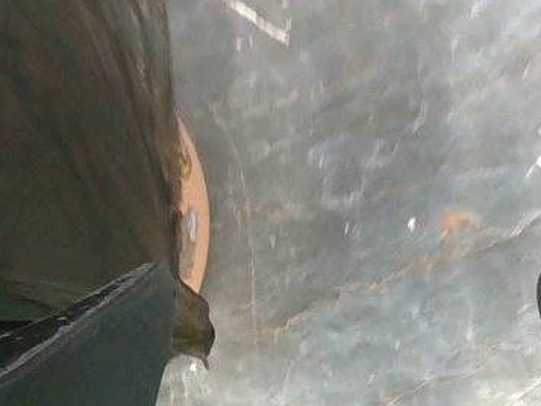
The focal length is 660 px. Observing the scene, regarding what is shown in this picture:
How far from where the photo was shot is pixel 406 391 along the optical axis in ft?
1.028

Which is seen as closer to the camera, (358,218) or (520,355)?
(520,355)

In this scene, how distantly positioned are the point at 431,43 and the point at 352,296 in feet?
0.457

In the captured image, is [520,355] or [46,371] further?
[520,355]

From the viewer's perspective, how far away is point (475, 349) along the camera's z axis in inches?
12.13

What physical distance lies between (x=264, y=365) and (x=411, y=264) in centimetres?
9.0

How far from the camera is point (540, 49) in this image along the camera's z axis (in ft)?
1.062

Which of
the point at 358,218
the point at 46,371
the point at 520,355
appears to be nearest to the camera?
the point at 46,371

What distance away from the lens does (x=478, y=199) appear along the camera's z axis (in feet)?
1.049

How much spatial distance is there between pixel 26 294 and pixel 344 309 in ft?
0.616

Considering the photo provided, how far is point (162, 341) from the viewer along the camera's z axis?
0.480ft

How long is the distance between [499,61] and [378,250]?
117mm

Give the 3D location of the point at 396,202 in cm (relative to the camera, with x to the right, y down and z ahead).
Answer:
(6.5, 0.0, 33.0)

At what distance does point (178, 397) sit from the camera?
343 mm

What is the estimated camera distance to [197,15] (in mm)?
377

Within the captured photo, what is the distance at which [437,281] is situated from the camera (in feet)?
1.044

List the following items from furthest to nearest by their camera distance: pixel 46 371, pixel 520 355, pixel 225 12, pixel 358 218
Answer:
pixel 225 12 > pixel 358 218 > pixel 520 355 > pixel 46 371

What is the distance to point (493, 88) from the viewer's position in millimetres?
327

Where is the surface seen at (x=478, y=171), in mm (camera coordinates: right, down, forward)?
(106, -16, 322)

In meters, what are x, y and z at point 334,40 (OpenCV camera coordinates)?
(0.036, -0.088, 0.353)
